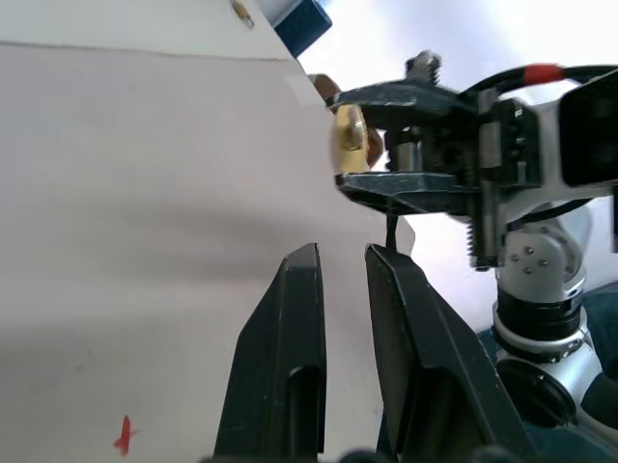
From where the picture was taken, the spot at [204, 245] is about 27.6 centimeters away.
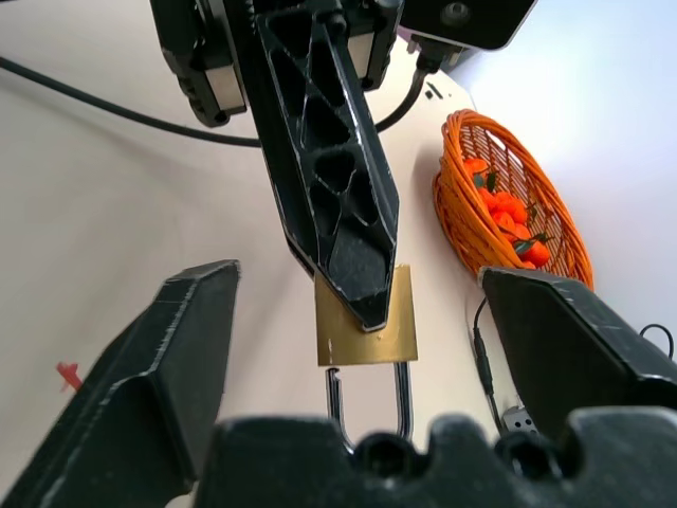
From where the picture was taken, the spot at [606, 388] is about 6.2 centimeters away.
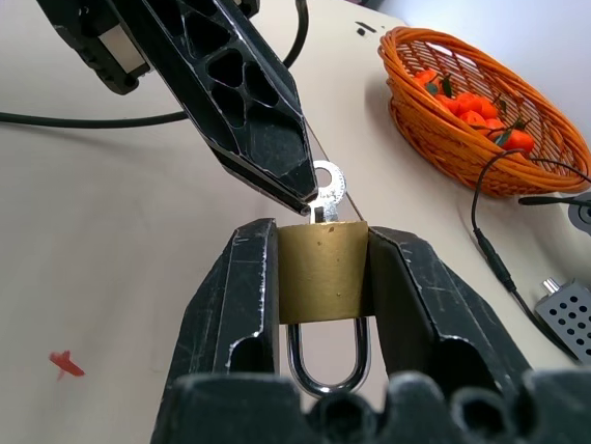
From where the picture was taken, the spot at [11, 153] is about 23.0 centimeters away.
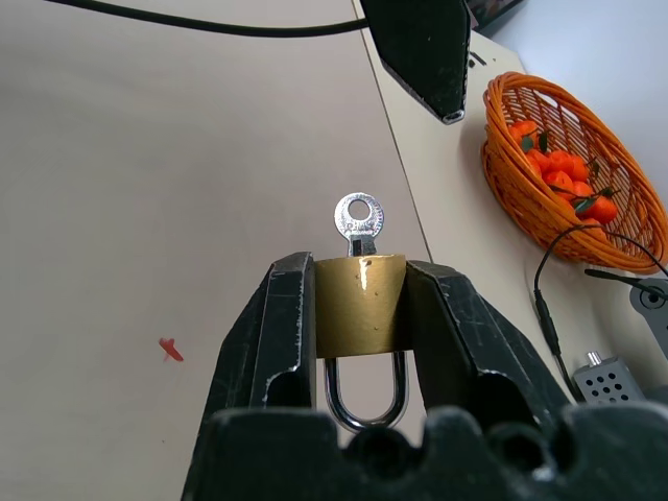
From where the picture was taken, the spot at [502, 44] is about 77.6 centimeters away.
